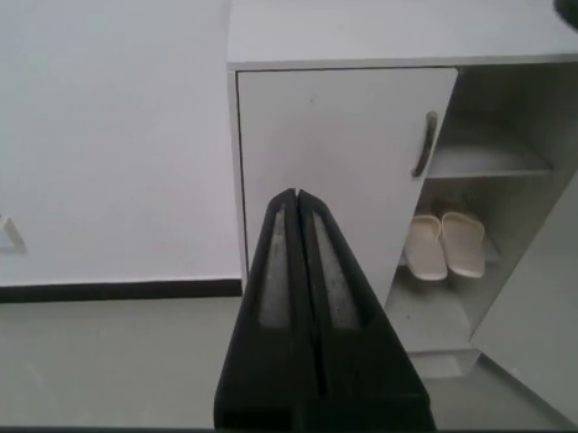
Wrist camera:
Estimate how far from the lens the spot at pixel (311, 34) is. 40.8 centimeters.
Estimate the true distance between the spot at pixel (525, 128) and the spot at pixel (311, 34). Straight line: 40.5 centimeters.
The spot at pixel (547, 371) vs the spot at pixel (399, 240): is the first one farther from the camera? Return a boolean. True
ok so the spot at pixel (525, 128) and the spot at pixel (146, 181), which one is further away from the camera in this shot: Farther: the spot at pixel (146, 181)
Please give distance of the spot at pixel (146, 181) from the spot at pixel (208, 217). Around 14.2 centimeters, point to point.
